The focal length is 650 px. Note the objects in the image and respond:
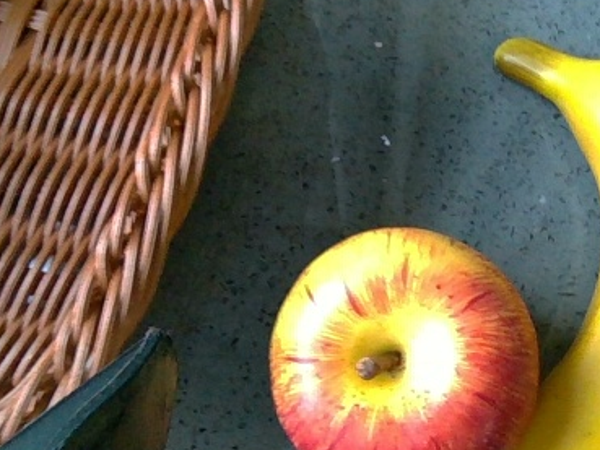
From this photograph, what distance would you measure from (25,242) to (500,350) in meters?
0.162

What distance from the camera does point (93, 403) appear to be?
83 millimetres

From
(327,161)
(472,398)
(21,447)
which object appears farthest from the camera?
(327,161)

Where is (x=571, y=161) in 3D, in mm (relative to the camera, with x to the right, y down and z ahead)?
(101, -24, 231)

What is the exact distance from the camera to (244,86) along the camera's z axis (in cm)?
25.8

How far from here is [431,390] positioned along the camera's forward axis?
151 mm

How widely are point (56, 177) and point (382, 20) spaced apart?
0.449ft

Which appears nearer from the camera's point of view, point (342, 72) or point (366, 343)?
point (366, 343)

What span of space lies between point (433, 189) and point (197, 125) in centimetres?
10.1

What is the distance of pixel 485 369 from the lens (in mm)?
149

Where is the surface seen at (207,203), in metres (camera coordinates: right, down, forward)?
(-0.034, -0.008, 0.245)

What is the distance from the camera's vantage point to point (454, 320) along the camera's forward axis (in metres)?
0.154

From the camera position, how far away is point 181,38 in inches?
9.61

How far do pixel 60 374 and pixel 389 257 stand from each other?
0.081 metres

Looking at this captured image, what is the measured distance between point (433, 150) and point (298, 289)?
0.096 metres

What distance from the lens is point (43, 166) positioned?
0.234m

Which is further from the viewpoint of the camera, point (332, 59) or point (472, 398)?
point (332, 59)

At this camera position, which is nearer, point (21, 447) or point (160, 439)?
point (21, 447)

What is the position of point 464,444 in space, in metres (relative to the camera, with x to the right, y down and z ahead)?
(0.038, 0.050, 0.146)

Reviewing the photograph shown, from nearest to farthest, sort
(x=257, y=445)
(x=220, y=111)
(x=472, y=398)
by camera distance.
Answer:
(x=472, y=398) → (x=220, y=111) → (x=257, y=445)

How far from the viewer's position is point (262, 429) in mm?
219

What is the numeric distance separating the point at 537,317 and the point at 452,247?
0.071 meters

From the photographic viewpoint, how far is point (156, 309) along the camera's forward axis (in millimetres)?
236
